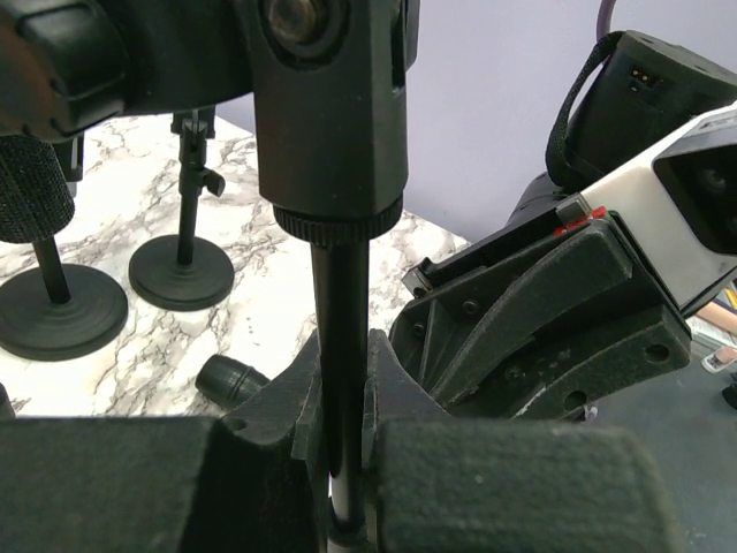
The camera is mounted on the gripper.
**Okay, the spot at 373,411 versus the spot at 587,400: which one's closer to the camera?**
The spot at 373,411.

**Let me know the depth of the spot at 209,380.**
Roughly 40.4 cm.

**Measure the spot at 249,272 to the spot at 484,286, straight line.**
Roughly 42.9 cm.

